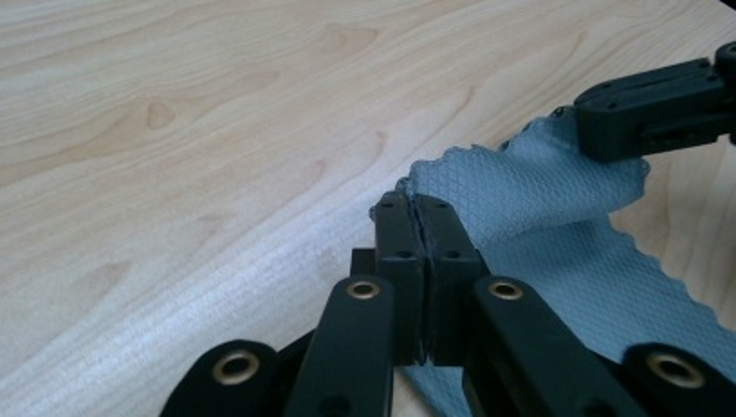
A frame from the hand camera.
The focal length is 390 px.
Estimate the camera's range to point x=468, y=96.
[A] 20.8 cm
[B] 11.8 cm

A

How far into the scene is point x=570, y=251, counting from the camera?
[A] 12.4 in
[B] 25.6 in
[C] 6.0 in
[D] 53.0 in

C

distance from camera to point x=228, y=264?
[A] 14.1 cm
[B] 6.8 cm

A

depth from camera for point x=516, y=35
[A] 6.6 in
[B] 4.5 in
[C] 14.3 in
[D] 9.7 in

D

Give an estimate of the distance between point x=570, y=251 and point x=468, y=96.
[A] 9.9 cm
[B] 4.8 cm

A

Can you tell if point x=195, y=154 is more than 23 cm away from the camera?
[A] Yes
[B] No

B

